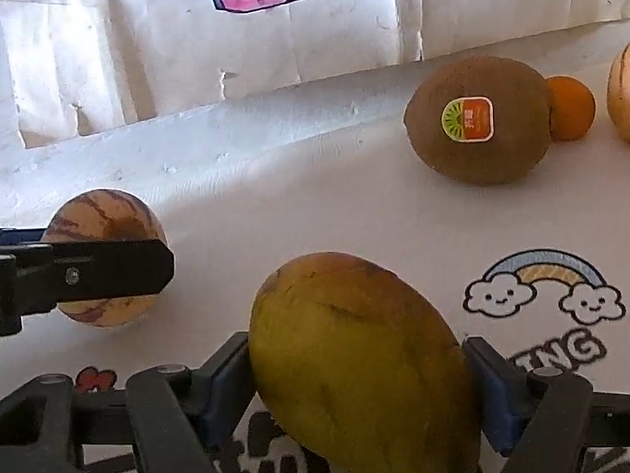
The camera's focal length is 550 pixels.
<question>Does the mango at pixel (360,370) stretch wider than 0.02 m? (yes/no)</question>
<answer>Yes</answer>
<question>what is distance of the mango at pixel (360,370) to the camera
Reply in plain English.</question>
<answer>Around 0.108 m.</answer>
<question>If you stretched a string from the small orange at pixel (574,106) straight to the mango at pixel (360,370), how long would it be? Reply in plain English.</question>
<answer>Best guess: 0.189 m.</answer>
